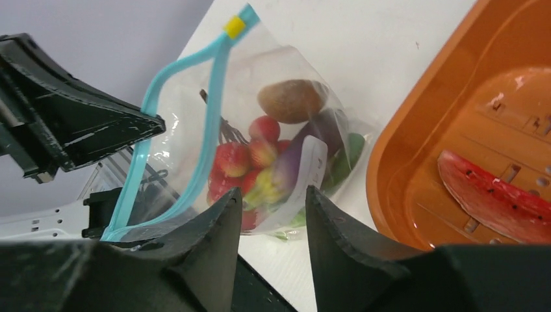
Input: Verify: the spot at pixel x=276, y=22 has smaller depth from the camera than the spot at pixel x=491, y=104. Reply YES or NO.
Output: NO.
Input: What's the distance to the spot at pixel x=361, y=136 from the camera position? (in inches) Digits only.
Output: 15.8
Input: If I'm looking through this camera, how far away is the spot at pixel x=479, y=243? (in inches) Digits only.
Output: 11.5
Input: Please report the distance between the lens and the spot at pixel x=150, y=38. (in inches) Digits only.
Output: 25.8
